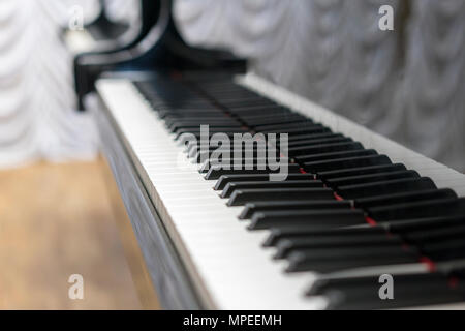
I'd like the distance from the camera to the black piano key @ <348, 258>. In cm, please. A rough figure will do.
The black piano key @ <348, 258> sits about 67 centimeters away.
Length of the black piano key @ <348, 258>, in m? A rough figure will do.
It comes to about 0.09 meters.
